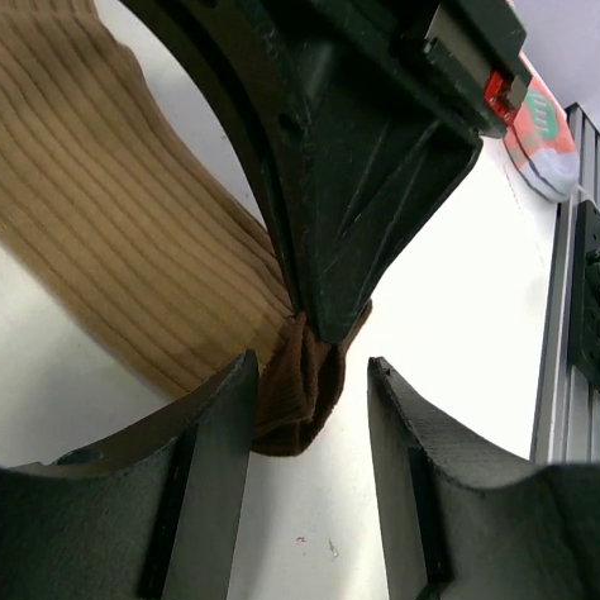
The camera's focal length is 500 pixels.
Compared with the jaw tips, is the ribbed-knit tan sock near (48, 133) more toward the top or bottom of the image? Top
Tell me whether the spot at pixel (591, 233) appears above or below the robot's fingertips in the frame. Above
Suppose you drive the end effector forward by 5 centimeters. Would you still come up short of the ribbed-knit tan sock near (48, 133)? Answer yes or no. Yes
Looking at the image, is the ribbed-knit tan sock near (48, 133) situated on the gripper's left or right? Left
